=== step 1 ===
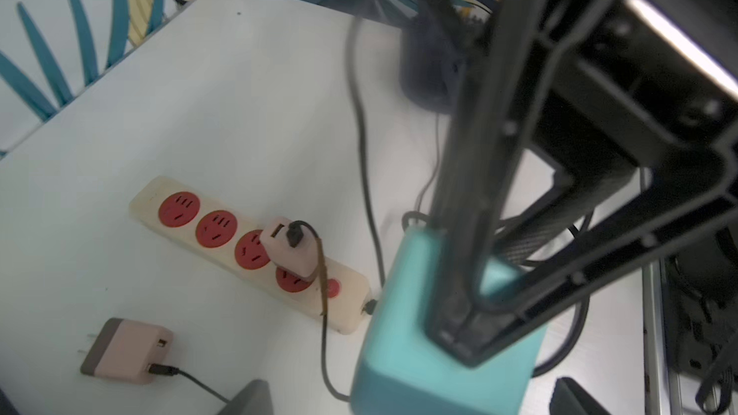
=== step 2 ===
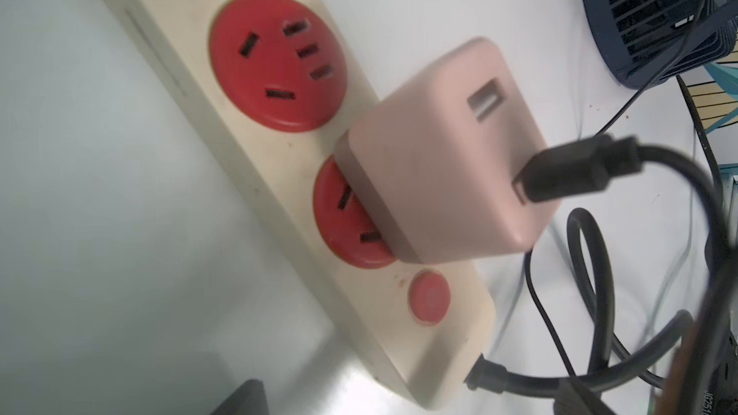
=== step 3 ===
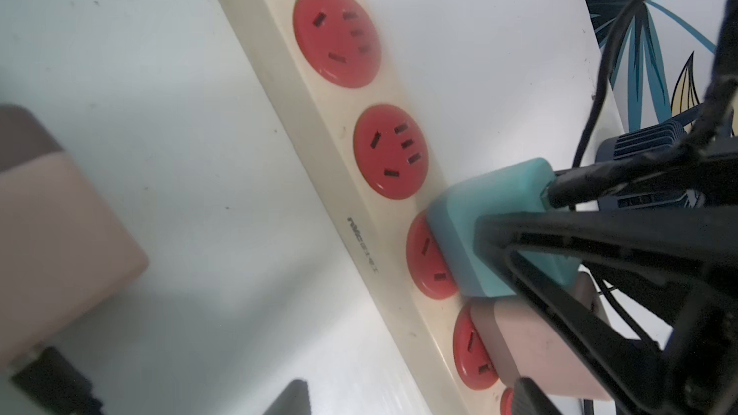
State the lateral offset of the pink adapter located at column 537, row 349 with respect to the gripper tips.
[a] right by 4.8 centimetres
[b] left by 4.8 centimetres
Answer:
[a] right by 4.8 centimetres
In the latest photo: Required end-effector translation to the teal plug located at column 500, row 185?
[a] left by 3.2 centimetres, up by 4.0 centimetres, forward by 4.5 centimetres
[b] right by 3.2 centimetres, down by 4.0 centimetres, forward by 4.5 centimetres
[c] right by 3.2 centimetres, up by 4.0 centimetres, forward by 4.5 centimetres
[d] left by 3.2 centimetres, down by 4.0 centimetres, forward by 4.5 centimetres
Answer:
[c] right by 3.2 centimetres, up by 4.0 centimetres, forward by 4.5 centimetres
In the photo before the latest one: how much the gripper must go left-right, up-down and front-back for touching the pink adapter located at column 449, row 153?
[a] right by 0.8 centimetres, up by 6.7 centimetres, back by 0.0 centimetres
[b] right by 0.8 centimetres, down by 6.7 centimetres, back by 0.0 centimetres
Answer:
[a] right by 0.8 centimetres, up by 6.7 centimetres, back by 0.0 centimetres
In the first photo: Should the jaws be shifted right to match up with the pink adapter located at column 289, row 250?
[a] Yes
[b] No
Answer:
[b] No
